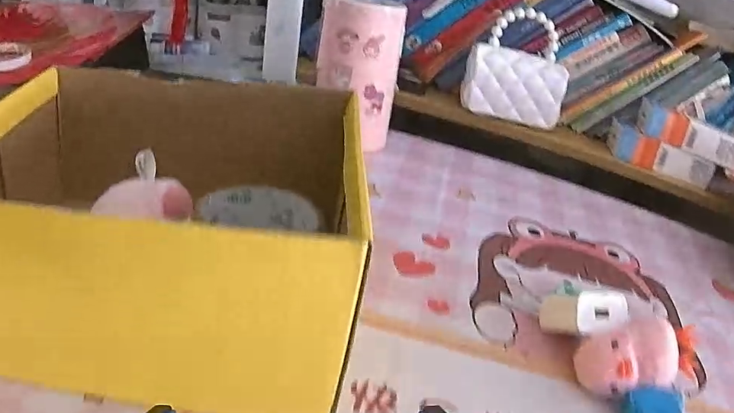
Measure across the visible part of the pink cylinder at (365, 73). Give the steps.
Real size ~ 8.4 cm
Edges: (316, 67), (396, 77)
Apparent size = sqrt((396 - 316)**2 + (77 - 67)**2) = 81 px
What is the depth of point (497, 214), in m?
0.532
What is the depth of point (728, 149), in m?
0.553
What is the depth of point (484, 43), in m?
0.625
